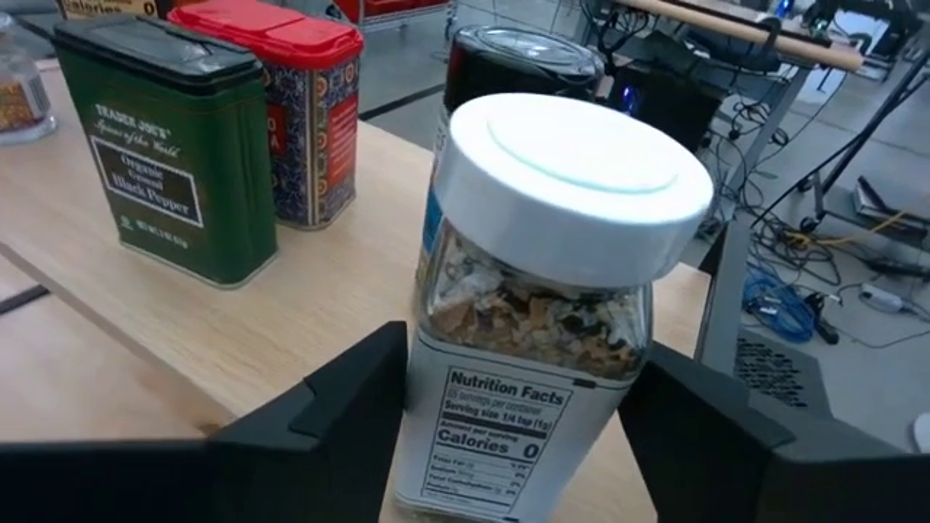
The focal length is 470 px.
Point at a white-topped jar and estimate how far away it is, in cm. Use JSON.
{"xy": [573, 191], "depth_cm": 6.9}
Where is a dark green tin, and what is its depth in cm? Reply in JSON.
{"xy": [166, 87], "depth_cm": 13.8}
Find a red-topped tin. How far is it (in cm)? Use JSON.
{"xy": [305, 42], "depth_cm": 17.6}
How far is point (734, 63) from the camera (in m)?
2.120
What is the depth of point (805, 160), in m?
2.839
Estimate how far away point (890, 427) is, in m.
1.428
